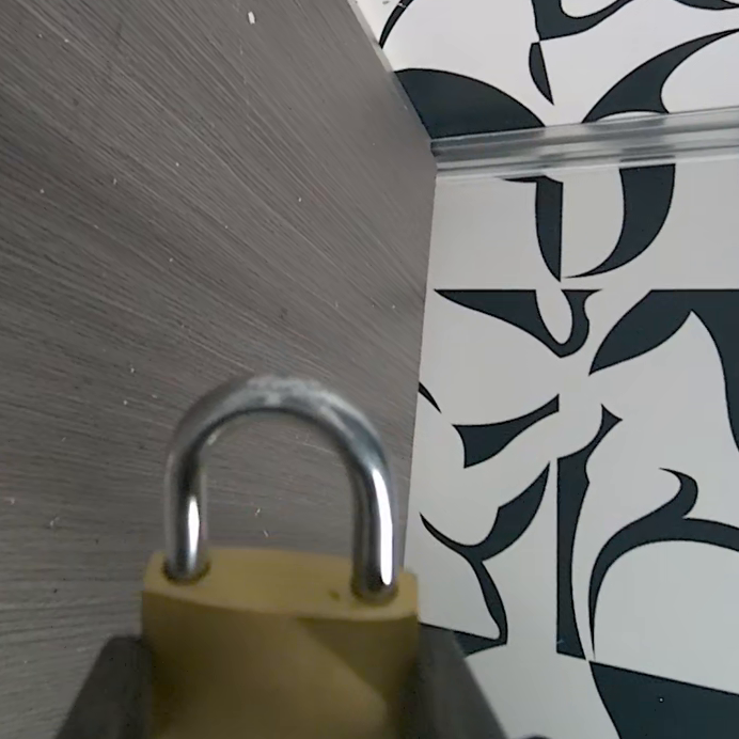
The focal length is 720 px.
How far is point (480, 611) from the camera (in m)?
0.693
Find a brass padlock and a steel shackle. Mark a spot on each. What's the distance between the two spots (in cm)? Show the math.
Brass padlock: at (278, 631), depth ≈ 8.6 cm
Steel shackle: at (263, 395), depth ≈ 8.3 cm
Offset in the image plane ≈ 2.7 cm
Depth offset = 8.6 − 8.3 = 0.3 cm
Distance = √(offset in the image plane² + depth offset²) = √(2.7² + 0.3²) = 2.7 cm
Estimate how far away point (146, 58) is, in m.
0.354
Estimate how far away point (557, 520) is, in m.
0.687
